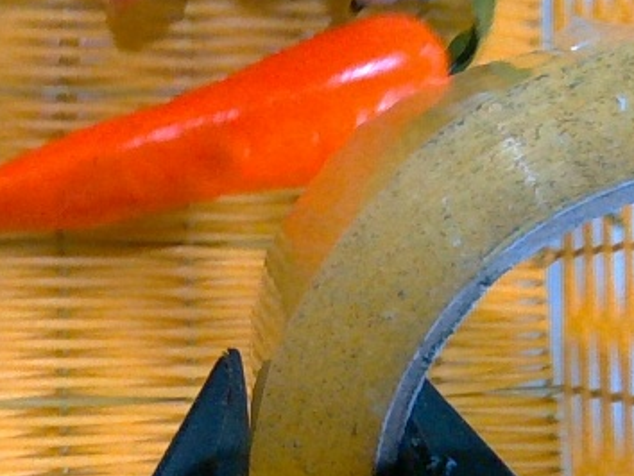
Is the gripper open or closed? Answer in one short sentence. The gripper is partly open, with its dark fingers apart.
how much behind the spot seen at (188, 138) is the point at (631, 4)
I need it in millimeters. 36 millimeters
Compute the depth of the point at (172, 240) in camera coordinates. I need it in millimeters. 206 millimeters
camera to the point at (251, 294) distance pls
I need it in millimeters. 211 millimeters
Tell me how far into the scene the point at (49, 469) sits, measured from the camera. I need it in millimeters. 194 millimeters
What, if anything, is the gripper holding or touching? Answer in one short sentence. It appears to be holding the side of a ring that looks like a roll of tape.
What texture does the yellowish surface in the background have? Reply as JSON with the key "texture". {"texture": "woven slats"}
